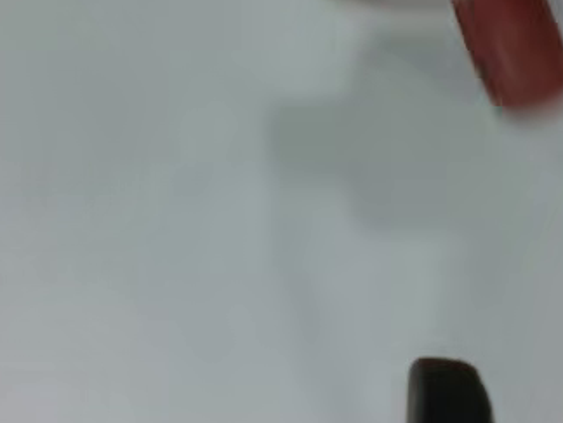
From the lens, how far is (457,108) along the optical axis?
31.0 cm

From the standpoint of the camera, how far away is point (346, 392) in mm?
340

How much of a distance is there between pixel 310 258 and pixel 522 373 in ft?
0.25

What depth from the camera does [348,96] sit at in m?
0.31

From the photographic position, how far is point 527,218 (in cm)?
31.9

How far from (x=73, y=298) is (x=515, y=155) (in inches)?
5.65

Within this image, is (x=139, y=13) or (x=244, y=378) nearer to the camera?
(x=139, y=13)

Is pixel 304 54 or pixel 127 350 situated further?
pixel 127 350

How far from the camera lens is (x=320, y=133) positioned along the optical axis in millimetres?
315

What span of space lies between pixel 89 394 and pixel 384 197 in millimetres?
116

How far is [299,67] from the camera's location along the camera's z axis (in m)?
0.31

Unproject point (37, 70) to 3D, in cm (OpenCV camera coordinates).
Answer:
(-7.3, -4.2, 31.5)

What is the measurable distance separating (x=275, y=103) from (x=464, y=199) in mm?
64

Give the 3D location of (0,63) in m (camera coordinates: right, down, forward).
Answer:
(-0.084, -0.044, 0.315)

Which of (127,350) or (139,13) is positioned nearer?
(139,13)

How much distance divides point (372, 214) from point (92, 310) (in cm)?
9.4

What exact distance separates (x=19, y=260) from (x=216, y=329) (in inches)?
2.58

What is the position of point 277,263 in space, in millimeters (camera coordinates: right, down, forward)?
(-1, 16, 328)

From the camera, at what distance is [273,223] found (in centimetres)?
32.5

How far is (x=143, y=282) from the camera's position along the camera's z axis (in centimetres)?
33.3

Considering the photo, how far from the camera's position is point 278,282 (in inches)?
13.01
